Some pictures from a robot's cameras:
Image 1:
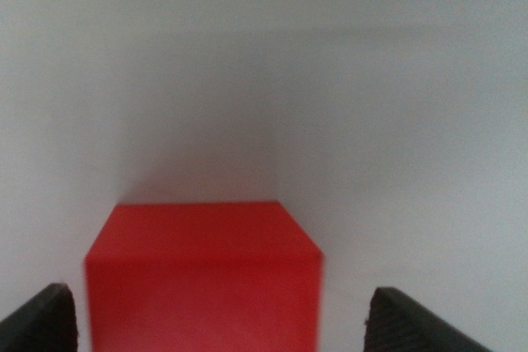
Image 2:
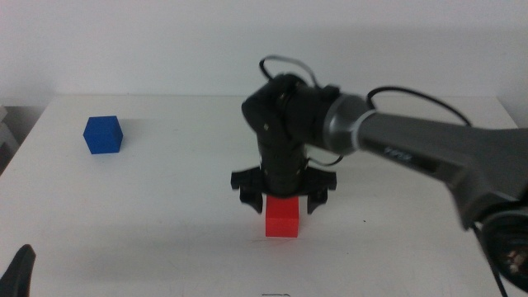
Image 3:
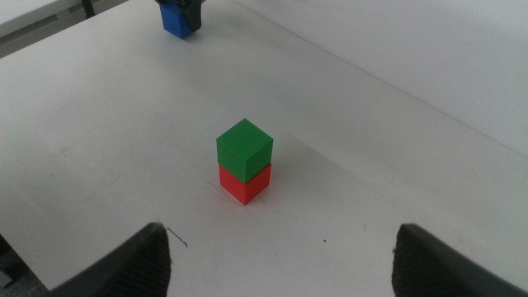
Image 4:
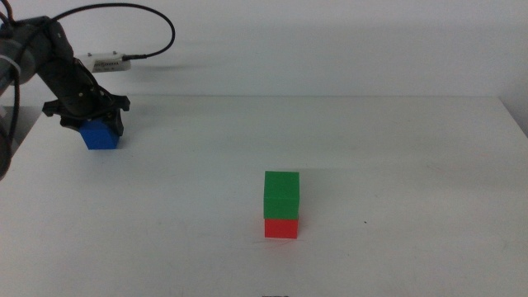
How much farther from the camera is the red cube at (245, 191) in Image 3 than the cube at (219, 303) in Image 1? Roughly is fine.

38 centimeters

